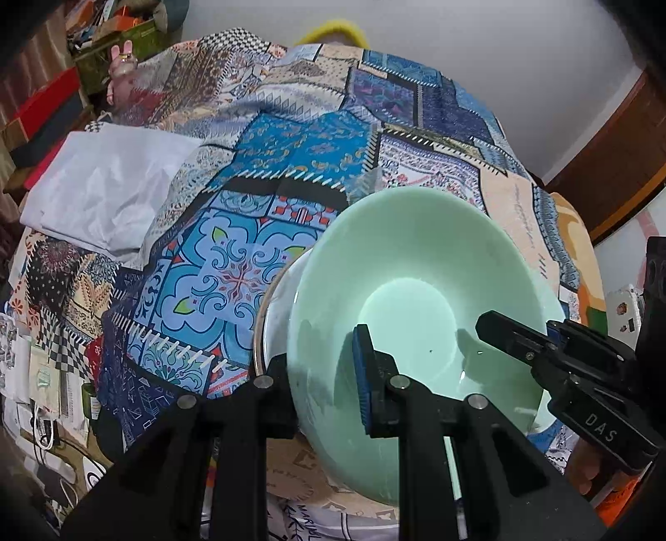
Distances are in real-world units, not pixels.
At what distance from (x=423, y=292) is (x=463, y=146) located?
505 mm

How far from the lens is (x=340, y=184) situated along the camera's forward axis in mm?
268

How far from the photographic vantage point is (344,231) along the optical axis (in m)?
0.11

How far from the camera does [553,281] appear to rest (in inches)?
11.18

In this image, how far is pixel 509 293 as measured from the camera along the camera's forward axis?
13.0cm

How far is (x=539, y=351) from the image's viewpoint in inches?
3.69

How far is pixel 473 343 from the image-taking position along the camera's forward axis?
0.14 meters

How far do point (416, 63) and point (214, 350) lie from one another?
914 millimetres

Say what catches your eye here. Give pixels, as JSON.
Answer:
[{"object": "white dish", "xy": [277, 308]}]

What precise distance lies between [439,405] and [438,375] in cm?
7.5

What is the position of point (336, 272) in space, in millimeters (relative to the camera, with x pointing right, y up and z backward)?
(1, -2, -111)

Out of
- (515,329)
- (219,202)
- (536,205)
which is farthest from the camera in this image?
(536,205)

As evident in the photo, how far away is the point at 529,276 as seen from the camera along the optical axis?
120 millimetres

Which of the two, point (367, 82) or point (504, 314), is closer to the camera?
point (504, 314)

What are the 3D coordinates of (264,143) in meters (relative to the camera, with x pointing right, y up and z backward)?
(-0.104, 0.187, -0.339)

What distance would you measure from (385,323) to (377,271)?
0.03 metres

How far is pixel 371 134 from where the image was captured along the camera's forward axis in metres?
0.33

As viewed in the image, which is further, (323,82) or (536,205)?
(323,82)
